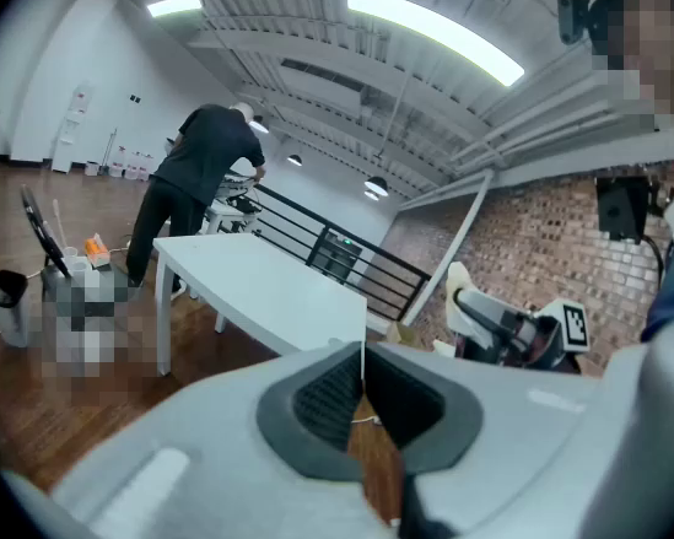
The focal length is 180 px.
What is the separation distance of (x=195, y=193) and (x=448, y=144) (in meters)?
3.153

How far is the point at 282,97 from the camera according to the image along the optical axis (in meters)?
3.013

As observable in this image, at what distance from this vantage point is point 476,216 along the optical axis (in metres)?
1.847

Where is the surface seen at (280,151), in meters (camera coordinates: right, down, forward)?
(-1.717, -3.400, 4.719)

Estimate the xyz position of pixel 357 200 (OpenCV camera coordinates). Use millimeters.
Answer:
(569, -1923, 4921)

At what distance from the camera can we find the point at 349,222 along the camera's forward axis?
201.94 inches

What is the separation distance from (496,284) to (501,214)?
0.801 meters

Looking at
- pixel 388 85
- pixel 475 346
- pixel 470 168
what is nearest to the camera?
pixel 475 346

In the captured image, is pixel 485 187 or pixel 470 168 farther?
pixel 470 168

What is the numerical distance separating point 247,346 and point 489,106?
3193 millimetres

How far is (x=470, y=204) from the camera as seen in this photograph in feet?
6.925

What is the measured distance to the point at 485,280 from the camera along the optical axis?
4.594ft

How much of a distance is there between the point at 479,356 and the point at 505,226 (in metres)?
1.905

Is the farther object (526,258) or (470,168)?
(470,168)

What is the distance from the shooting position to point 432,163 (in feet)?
10.055

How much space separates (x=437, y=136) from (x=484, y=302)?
3.115 metres

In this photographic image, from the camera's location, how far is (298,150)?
15.331 feet

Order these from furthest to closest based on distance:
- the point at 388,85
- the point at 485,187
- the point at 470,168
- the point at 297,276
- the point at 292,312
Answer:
1. the point at 470,168
2. the point at 485,187
3. the point at 388,85
4. the point at 297,276
5. the point at 292,312

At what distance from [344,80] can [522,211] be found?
8.657 ft

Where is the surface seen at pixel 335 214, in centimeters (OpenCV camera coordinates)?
(-4.7, -156.7, 510.2)

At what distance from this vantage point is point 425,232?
10.760ft

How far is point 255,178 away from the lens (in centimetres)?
142.5

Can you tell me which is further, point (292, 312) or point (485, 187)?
point (485, 187)
